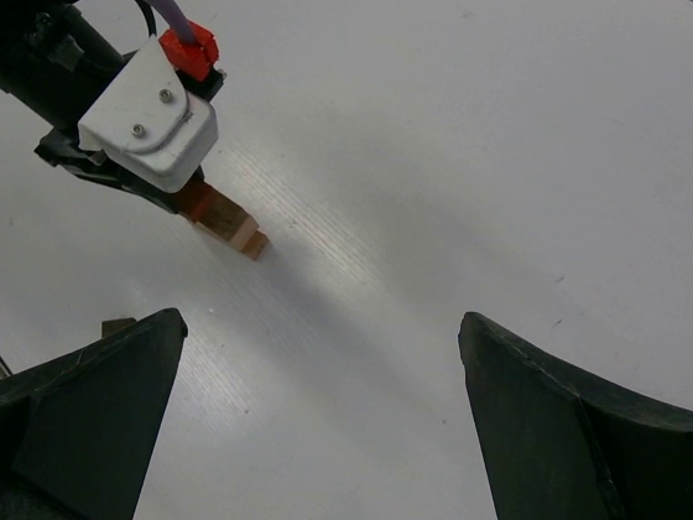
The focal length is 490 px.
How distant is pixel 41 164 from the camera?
491mm

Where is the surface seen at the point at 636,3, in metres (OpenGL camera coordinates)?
(0.279, 0.247, -0.468)

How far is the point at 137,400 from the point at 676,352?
411 millimetres

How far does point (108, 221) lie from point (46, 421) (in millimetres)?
430

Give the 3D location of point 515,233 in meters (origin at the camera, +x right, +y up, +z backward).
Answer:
(0.146, 0.023, -0.422)

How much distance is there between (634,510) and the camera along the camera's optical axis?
0.207 feet

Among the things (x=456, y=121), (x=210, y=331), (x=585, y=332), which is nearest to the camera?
(x=585, y=332)

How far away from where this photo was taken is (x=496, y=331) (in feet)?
0.409

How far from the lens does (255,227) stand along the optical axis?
1.386ft

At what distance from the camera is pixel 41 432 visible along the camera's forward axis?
0.080m

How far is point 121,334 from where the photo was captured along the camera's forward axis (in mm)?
118

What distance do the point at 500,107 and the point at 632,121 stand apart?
116mm

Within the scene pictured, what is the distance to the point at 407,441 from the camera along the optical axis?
0.387 metres

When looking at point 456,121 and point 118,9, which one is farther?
point 118,9

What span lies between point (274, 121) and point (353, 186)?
106mm

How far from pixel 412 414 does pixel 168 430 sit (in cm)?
20.6

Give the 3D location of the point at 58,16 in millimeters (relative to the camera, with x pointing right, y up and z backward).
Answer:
(-142, 120, -235)

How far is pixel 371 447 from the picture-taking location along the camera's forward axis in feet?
1.274

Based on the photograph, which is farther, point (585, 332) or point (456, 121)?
point (456, 121)

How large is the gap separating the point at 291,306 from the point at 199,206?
0.117 m

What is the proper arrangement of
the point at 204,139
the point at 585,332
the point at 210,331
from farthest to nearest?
the point at 210,331 > the point at 585,332 > the point at 204,139

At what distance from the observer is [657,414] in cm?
7.5

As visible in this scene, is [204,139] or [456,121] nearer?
[204,139]
